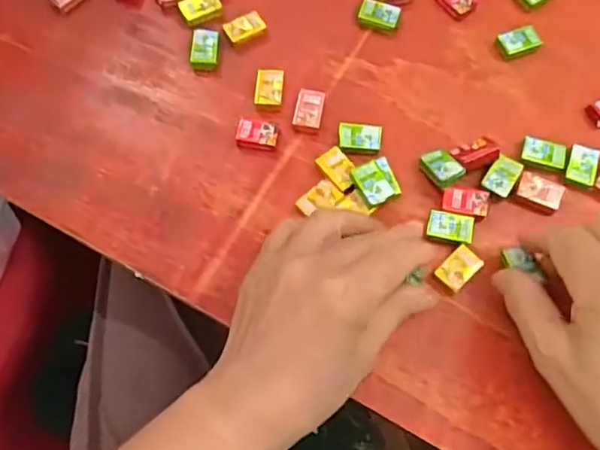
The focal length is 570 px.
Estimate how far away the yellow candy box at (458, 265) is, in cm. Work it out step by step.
Edges: (474, 252), (443, 284)
Real size: about 2.5 cm
Size in the image = sqrt((474 - 443)^2 + (284 - 252)^2) = 45 px
Depth = focal length * real size / size in the image = 570 * 2.5 / 45 = 31.7 cm
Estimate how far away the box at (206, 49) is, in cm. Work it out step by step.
Edges: (204, 28), (204, 70)
Real size: about 2.7 cm
Size in the image = 70 - 28 = 42 px
Depth = focal length * real size / size in the image = 570 * 2.7 / 42 = 36.6 cm
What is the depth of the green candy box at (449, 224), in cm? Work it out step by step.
Edges: (426, 223), (473, 231)
Real size: about 2.8 cm
Size in the image = sqrt((473 - 426)^2 + (231 - 223)^2) = 48 px
Depth = focal length * real size / size in the image = 570 * 2.8 / 48 = 33.2 cm
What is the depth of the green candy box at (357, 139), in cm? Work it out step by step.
Edges: (337, 135), (382, 139)
Real size: about 2.7 cm
Size in the image = sqrt((382 - 337)^2 + (139 - 135)^2) = 45 px
Depth = focal length * real size / size in the image = 570 * 2.7 / 45 = 34.2 cm
